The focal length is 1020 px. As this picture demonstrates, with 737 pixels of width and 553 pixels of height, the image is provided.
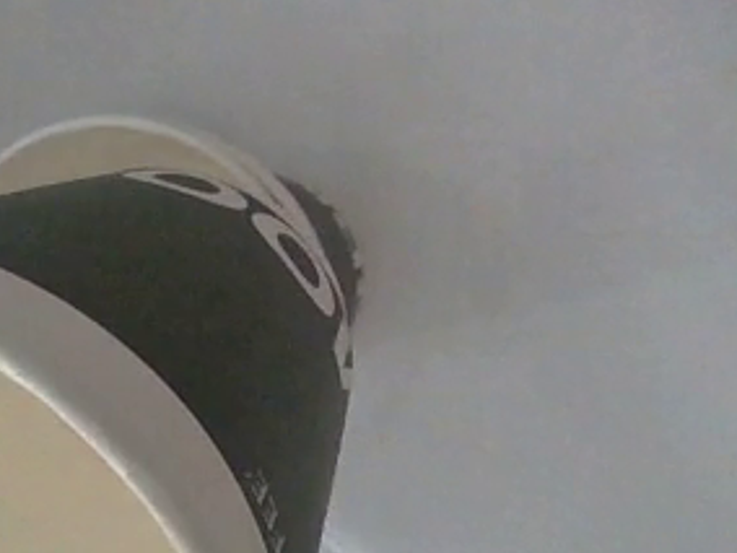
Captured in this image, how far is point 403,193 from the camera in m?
0.319

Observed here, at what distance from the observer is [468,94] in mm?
313

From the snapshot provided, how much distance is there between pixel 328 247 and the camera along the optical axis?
324 mm

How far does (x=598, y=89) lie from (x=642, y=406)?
0.308 ft

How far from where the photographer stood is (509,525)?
12.69 inches

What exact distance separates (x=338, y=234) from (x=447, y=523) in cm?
9.8

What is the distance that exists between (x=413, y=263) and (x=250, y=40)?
0.087m

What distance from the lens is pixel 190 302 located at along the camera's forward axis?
11.0cm

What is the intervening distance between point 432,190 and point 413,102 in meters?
0.027

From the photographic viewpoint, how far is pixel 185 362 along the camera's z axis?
0.097 m

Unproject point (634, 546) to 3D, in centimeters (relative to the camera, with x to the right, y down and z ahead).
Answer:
(8.1, 8.3, 31.6)

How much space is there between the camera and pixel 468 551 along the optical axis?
1.067ft

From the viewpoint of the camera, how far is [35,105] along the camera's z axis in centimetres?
33.8

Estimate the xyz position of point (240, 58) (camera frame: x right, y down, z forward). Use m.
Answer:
(-0.041, -0.068, 0.325)

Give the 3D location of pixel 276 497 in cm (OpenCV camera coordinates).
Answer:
(-0.9, 2.2, 9.9)

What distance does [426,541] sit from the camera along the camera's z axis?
327 mm

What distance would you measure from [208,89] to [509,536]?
0.171 metres

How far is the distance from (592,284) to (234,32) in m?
0.135
